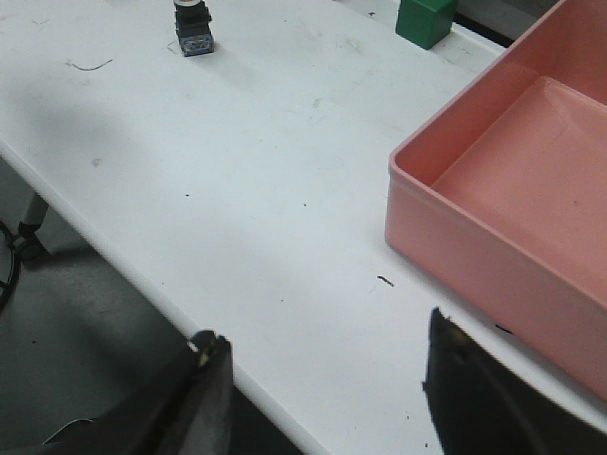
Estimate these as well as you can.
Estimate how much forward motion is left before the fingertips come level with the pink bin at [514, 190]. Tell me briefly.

About 34.3 centimetres along the axis.

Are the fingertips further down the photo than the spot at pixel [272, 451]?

No.

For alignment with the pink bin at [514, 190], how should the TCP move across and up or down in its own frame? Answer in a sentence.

Move 17.7 centimetres to the right and 5.7 centimetres down.

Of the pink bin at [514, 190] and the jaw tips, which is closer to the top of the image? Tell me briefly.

The pink bin at [514, 190] is nearer the top of the image than the jaw tips.

